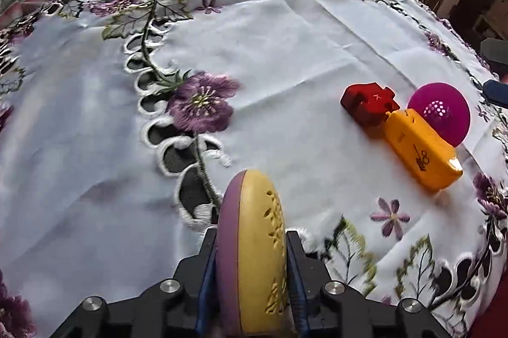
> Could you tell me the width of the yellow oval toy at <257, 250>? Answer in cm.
~2.7 cm
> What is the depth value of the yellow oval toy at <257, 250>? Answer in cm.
~8.5 cm
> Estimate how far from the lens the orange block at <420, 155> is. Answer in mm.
~153 mm
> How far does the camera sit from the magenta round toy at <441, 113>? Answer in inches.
~6.1 in
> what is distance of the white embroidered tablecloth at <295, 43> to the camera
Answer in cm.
~22.5 cm
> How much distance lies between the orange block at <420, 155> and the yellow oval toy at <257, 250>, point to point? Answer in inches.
~5.5 in
